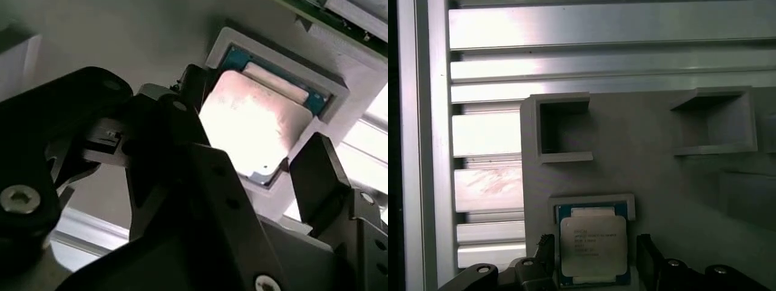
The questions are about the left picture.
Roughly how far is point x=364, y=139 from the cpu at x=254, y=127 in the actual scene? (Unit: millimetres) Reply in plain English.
It comes to 63 mm.
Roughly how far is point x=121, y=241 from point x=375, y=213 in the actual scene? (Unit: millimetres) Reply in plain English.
It comes to 165 mm.
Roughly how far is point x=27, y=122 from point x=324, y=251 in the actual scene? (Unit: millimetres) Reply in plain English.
It comes to 80 mm.
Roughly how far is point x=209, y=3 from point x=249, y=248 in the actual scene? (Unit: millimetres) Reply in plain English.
It comes to 103 mm.
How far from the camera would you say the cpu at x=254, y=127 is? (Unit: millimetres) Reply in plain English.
Estimated at 151 mm.
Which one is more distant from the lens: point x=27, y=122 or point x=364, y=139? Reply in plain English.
The farther one is point x=364, y=139.
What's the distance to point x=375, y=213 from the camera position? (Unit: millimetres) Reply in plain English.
Somewhere near 111 mm.
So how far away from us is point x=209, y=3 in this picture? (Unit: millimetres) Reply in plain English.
That's 140 mm.
